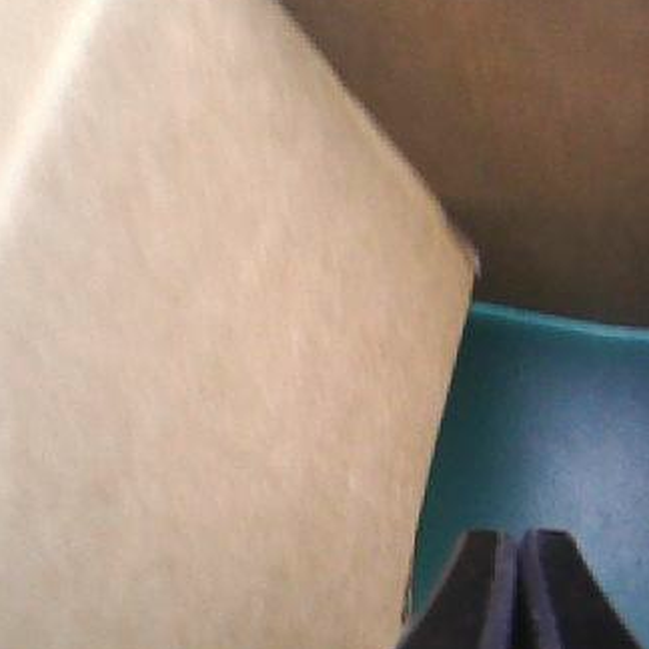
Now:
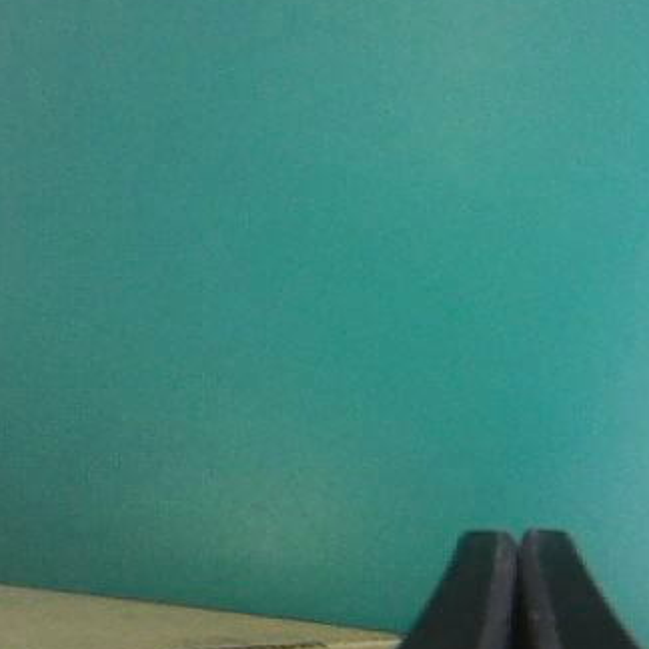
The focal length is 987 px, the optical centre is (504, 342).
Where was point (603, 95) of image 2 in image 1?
out of view
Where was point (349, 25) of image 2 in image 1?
out of view
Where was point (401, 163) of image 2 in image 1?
out of view
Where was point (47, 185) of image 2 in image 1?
out of view
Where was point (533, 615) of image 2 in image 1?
on the gripper
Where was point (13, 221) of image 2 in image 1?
out of view
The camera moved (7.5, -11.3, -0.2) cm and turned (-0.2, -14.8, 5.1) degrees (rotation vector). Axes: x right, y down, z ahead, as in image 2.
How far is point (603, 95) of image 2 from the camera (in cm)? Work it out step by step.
Same point in image 1: out of view, so can't triangulate
Depth by eye ≈ 33.6 cm
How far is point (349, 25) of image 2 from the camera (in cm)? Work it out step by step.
Same point in image 1: out of view, so can't triangulate
Depth by eye ≈ 38.0 cm
